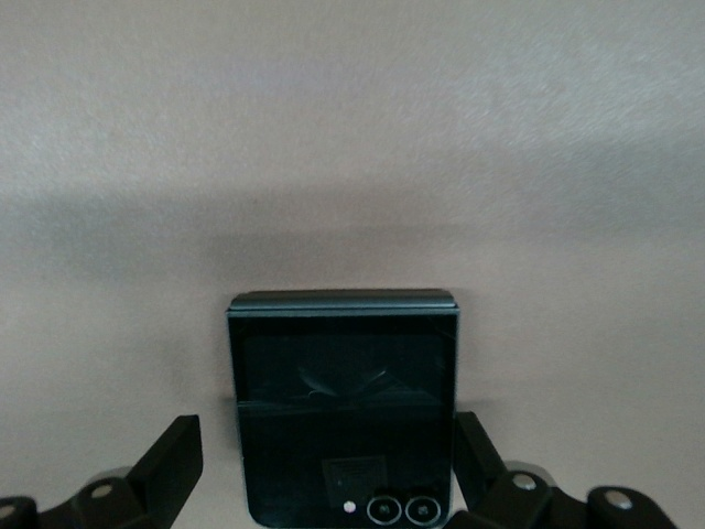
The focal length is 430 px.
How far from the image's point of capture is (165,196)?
0.135 metres

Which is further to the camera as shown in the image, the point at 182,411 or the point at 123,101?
the point at 182,411

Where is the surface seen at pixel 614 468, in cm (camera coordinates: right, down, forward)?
(9.4, 7.4, 15.3)

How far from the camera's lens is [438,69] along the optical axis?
0.412 feet

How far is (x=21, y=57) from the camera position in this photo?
12.7 centimetres

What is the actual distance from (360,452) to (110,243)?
0.106 meters

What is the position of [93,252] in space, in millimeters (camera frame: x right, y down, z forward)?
(-86, -4, 139)

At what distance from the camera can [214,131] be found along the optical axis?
0.428 feet

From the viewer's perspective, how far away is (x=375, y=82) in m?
0.127

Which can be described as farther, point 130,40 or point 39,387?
point 39,387

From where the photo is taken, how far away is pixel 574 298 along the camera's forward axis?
140 millimetres

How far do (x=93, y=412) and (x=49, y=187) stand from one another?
0.080m

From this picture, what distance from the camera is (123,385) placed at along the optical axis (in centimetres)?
14.9

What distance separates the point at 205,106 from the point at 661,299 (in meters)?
0.158

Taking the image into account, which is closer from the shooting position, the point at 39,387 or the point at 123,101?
the point at 123,101

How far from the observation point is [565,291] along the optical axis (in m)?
0.139

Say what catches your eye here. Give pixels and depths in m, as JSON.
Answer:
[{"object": "black phone", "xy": [344, 409], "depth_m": 0.134}]

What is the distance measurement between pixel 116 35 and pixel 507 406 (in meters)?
0.172
